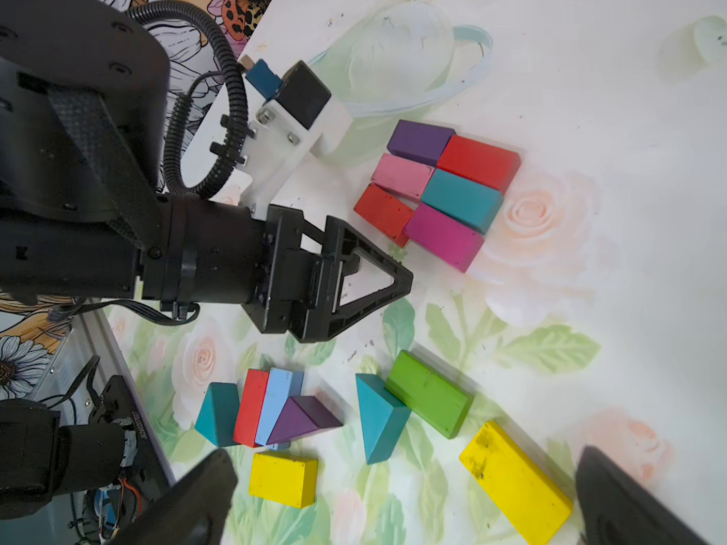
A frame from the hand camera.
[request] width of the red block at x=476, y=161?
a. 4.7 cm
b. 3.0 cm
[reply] b.
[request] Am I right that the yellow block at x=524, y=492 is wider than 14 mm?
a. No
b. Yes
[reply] b.
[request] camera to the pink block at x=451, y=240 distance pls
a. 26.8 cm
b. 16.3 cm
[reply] a.
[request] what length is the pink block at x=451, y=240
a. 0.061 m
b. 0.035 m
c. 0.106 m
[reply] a.
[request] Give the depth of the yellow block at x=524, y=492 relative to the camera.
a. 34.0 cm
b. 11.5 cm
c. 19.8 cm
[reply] c.
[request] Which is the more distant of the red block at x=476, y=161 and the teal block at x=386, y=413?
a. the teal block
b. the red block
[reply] b.
